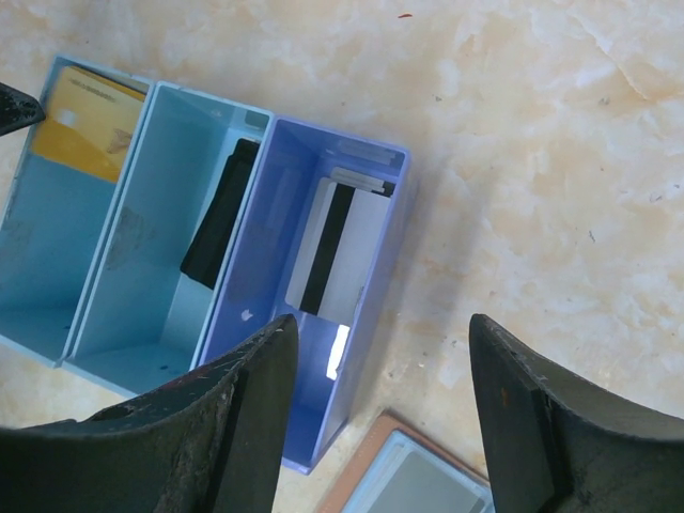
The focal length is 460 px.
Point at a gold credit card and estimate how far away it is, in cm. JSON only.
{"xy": [82, 138], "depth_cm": 27.7}
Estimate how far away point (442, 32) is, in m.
0.299
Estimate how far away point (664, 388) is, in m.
0.266
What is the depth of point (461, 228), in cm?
29.1
